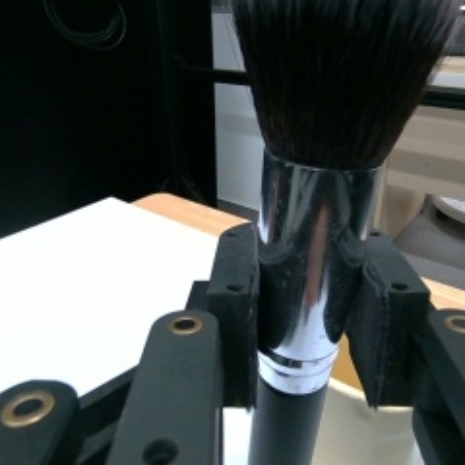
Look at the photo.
In reality, the silver ferrule at [318, 200] is 0.8 inches wide.
